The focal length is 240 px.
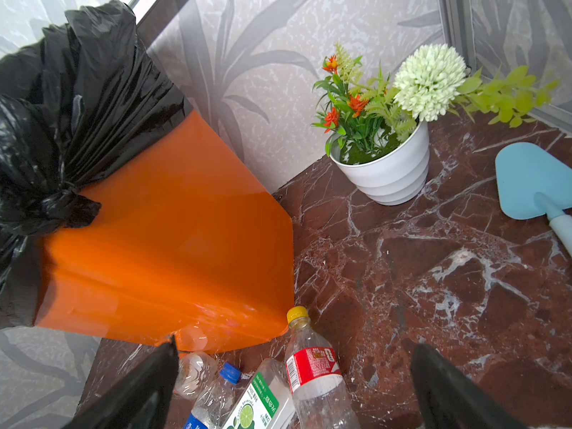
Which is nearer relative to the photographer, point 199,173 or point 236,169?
point 199,173

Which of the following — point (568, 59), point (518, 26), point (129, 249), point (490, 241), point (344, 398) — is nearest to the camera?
point (129, 249)

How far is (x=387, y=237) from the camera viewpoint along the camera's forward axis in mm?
353

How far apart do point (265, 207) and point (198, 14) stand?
30.4 cm

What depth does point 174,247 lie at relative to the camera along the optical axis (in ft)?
0.786

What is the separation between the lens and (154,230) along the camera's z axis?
0.226 m

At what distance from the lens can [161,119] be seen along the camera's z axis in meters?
0.269

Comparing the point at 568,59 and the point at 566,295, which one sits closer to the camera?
the point at 566,295

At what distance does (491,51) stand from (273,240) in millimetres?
482

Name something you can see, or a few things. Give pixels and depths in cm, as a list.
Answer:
- flower pot (384, 174): 30.3 cm
- blue trowel (543, 177): 26.6 cm

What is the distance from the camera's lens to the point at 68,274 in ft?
0.642

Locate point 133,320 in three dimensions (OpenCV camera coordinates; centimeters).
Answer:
(-17.7, 11.5, 28.4)

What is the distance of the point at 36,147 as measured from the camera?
136 mm

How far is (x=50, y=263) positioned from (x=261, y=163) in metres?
0.428

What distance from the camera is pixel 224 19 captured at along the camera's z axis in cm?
39.6

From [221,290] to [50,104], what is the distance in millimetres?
207

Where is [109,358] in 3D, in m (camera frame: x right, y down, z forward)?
(-0.479, 0.367, 0.663)

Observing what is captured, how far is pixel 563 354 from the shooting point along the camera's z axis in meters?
0.202
